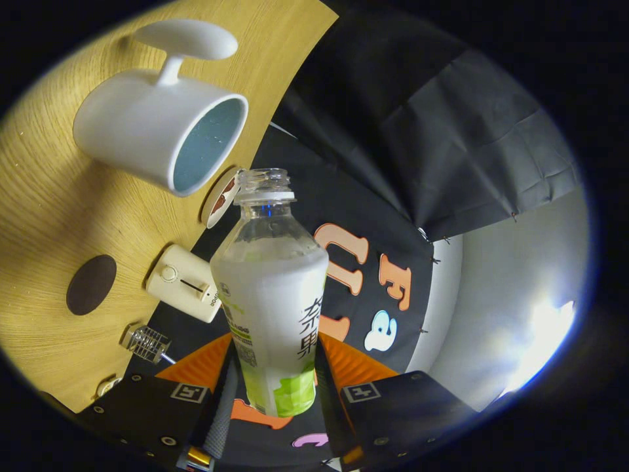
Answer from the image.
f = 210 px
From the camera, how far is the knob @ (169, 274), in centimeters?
32.9 centimeters
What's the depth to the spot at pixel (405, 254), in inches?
49.9 inches
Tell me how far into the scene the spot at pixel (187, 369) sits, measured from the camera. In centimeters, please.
7.5 centimeters
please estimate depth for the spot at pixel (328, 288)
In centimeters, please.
84.3 centimeters
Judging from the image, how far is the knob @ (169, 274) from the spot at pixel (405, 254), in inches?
49.7 inches
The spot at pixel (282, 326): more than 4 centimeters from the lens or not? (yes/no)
Yes
